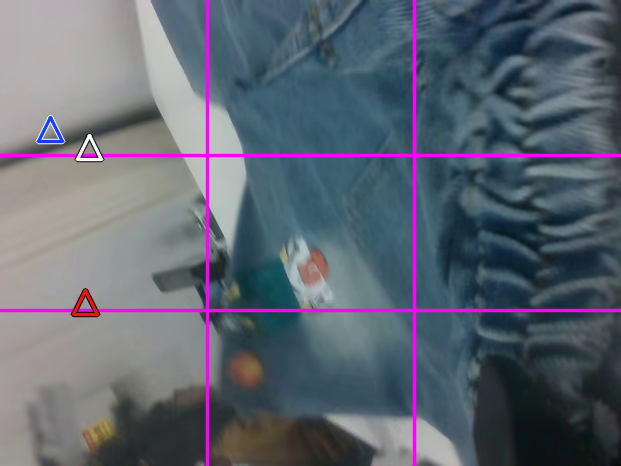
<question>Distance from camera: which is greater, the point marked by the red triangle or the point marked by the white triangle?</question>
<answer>The point marked by the red triangle</answer>
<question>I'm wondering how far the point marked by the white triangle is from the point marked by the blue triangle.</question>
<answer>7.4 cm</answer>
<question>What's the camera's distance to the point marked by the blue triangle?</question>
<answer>101.9 cm</answer>
